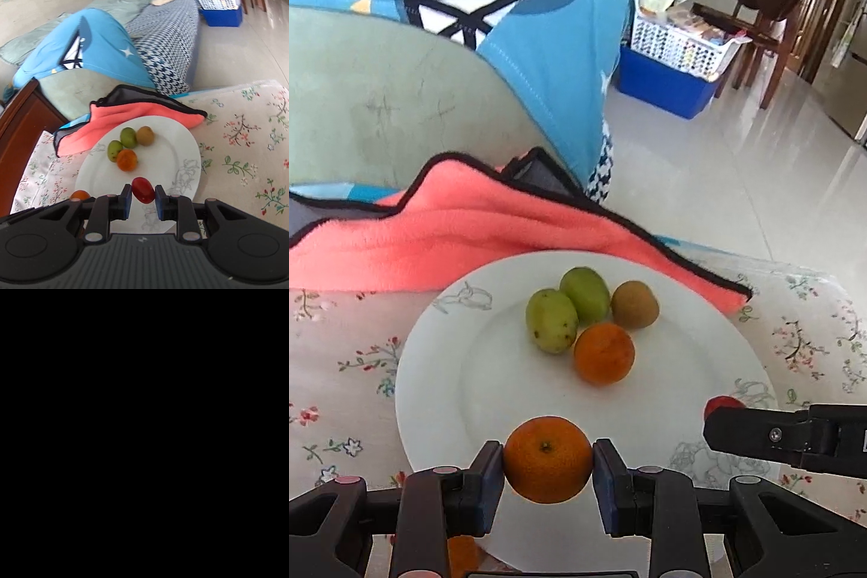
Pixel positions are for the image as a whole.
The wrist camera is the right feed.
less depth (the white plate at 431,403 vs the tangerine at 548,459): tangerine
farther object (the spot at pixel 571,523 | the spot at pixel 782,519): spot at pixel 571,523
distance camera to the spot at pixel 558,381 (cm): 22.9
